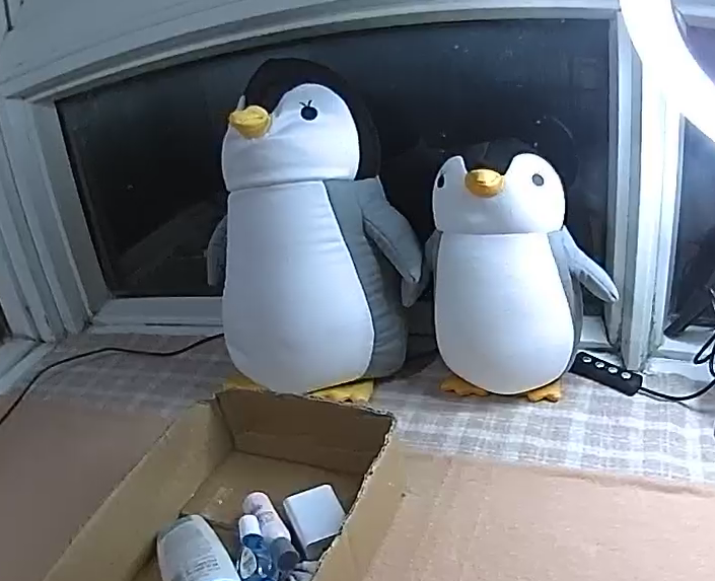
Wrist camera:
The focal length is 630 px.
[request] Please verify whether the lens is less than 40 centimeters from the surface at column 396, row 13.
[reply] No.
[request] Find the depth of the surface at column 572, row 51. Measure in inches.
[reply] 19.4 inches.
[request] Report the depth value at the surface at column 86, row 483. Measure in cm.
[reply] 51.1 centimeters.
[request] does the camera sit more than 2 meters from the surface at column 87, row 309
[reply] No.
